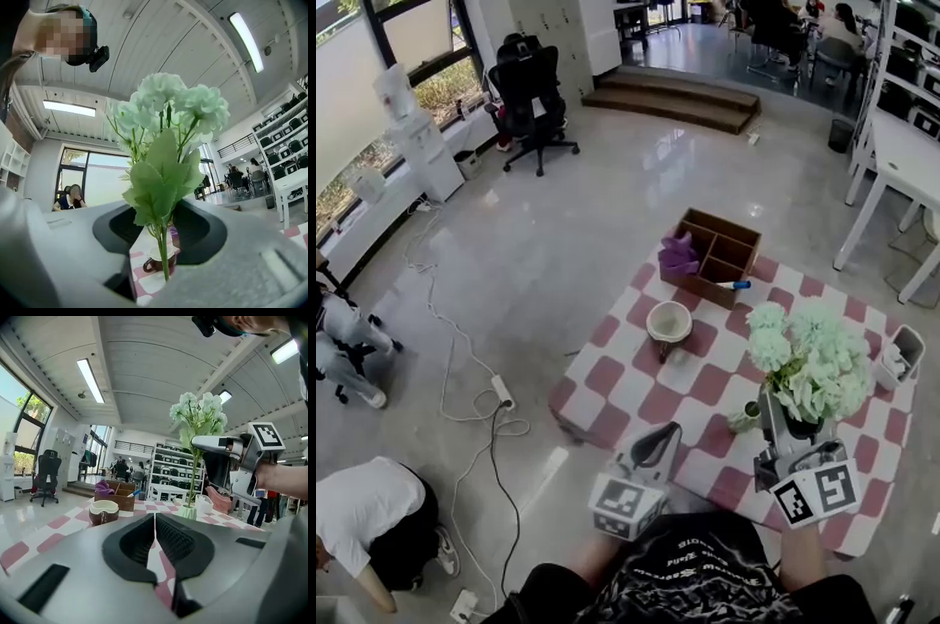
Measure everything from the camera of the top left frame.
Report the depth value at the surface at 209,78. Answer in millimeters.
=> Depth: 1320mm.
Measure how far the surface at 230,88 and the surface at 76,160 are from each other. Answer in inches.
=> Somewhere around 197.7in.
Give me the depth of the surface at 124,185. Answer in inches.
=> Somewhere near 124.7in.
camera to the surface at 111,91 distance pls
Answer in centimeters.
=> Looks like 152.8cm.
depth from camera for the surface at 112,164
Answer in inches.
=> It's about 128.6in away.
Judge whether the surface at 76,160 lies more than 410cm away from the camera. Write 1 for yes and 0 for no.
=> 0
